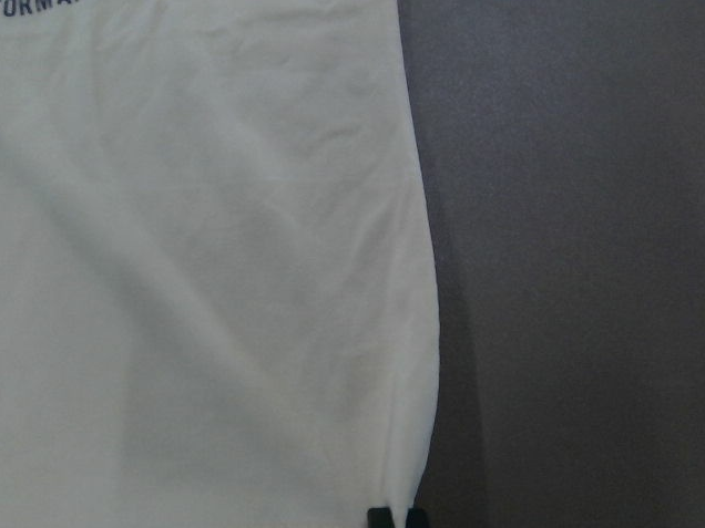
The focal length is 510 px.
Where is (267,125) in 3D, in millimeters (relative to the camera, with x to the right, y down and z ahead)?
(-33, -54, 201)

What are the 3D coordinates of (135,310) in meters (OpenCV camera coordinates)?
(-0.076, 0.016, 0.179)

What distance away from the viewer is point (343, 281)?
179mm

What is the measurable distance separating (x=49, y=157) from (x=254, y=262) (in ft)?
0.31

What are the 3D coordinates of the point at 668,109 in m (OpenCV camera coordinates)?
(0.120, -0.059, 0.194)

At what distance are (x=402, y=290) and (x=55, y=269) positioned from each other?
4.92 inches

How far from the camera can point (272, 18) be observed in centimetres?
21.7

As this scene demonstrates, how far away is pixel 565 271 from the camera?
17.7 cm

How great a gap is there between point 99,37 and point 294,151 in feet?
0.34

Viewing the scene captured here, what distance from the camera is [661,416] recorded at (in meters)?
0.16

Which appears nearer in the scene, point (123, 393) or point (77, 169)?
point (123, 393)

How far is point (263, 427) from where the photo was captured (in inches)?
6.51

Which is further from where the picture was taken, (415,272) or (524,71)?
(524,71)

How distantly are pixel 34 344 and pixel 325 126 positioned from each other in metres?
0.13

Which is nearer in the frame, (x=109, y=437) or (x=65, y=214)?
(x=109, y=437)

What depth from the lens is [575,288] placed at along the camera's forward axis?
17.6 cm

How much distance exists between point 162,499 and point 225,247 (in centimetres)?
8.5

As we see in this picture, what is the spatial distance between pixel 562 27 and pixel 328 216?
0.12 m

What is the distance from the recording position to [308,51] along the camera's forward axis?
211 mm

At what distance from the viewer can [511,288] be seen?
0.18m

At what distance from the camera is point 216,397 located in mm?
169
